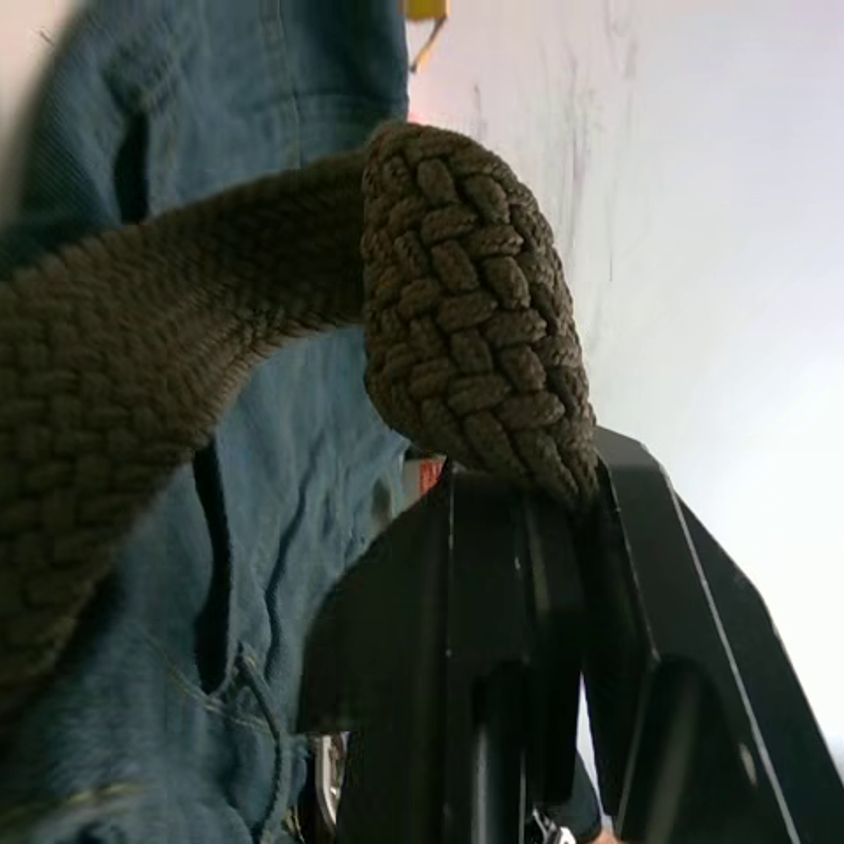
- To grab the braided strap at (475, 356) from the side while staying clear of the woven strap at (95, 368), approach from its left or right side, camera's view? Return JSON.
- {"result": "right"}
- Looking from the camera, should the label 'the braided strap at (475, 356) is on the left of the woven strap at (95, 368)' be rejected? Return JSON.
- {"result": "yes"}
